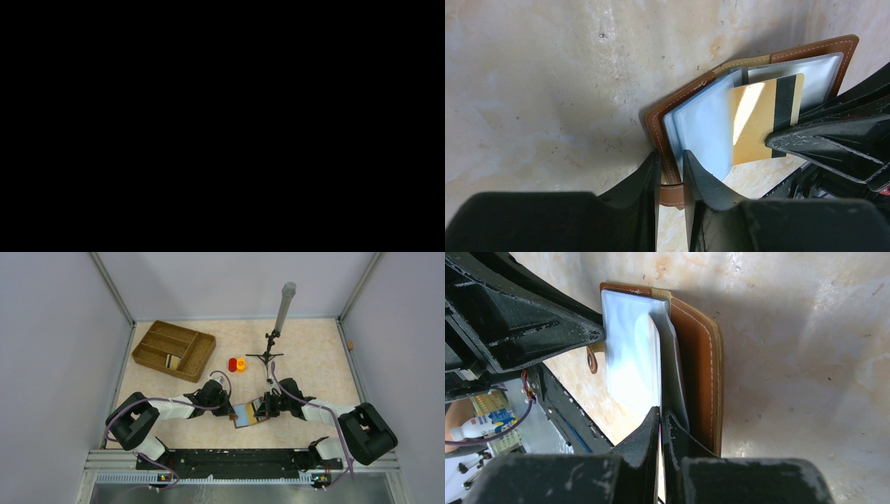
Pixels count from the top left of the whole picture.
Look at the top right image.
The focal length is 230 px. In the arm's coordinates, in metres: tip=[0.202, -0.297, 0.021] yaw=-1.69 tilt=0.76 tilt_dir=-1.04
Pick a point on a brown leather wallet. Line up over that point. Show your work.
Brown leather wallet: pixel (664, 110)
Going straight down, the gripper lands at: (670, 155)
Error right in the image ≈ -0.003 m
Error up in the image ≈ 0.031 m
Image right, in the arm's axes = (cos(yaw), sin(yaw)) = (cos(-1.69), sin(-1.69)) = (-0.119, -0.993)
Image up, in the arm's axes = (-sin(yaw), cos(yaw)) = (0.993, -0.119)
Move = error right × image right + error up × image up = -0.003 × (-0.119, -0.993) + 0.031 × (0.993, -0.119) = (0.031, -0.001) m
Target = tip + move = (0.202, -0.297) + (0.031, -0.001) = (0.233, -0.298) m
Distance to move = √(0.031² + (-0.001)²) = 0.031 m
Lined up before the move (within 0.02 m)? 0.031 ≥ 0.02, so no
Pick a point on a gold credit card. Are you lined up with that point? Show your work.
Gold credit card: pixel (755, 120)
Going straight down, the gripper lands at: (670, 155)
Error right in the image ≈ 0.073 m
Error up in the image ≈ 0.009 m
Image right, in the arm's axes = (cos(yaw), sin(yaw)) = (cos(-1.69), sin(-1.69)) = (-0.119, -0.993)
Image up, in the arm's axes = (-sin(yaw), cos(yaw)) = (0.993, -0.119)
Move = error right × image right + error up × image up = 0.073 × (-0.119, -0.993) + 0.009 × (0.993, -0.119) = (0.000, -0.074) m
Target = tip + move = (0.202, -0.297) + (0.000, -0.074) = (0.202, -0.371) m
Distance to move = √(0.000² + (-0.074)²) = 0.074 m
Lined up (within 0.02 m)? 0.074 ≥ 0.02, so no
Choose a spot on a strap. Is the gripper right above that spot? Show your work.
Strap: pixel (670, 196)
Going straight down, the gripper lands at: (670, 155)
Error right in the image ≈ 0.000 m
Error up in the image ≈ -0.036 m
Image right, in the arm's axes = (cos(yaw), sin(yaw)) = (cos(-1.69), sin(-1.69)) = (-0.119, -0.993)
Image up, in the arm's axes = (-sin(yaw), cos(yaw)) = (0.993, -0.119)
Move = error right × image right + error up × image up = 0.000 × (-0.119, -0.993) + (-0.036) × (0.993, -0.119) = (-0.036, 0.004) m
Target = tip + move = (0.202, -0.297) + (-0.036, 0.004) = (0.166, -0.293) m
Distance to move = √((-0.036)² + 0.004²) = 0.036 m
Lined up (within 0.02 m)? 0.036 ≥ 0.02, so no
